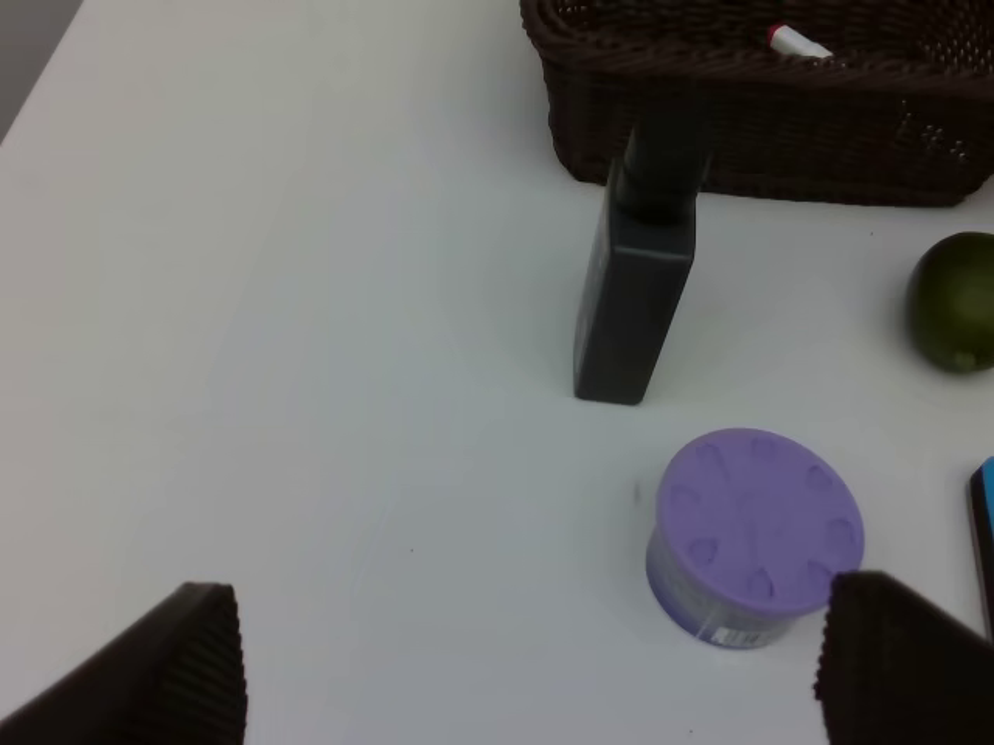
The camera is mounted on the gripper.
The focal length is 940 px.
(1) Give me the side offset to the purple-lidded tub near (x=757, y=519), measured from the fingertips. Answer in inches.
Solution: 3.6 inches right, approximately.
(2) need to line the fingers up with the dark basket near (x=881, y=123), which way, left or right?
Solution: I'd say right.
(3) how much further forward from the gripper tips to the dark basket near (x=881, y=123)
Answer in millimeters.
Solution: The dark basket near (x=881, y=123) is 378 millimeters ahead.
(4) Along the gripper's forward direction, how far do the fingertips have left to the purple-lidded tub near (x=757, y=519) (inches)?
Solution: Close to 7.8 inches.
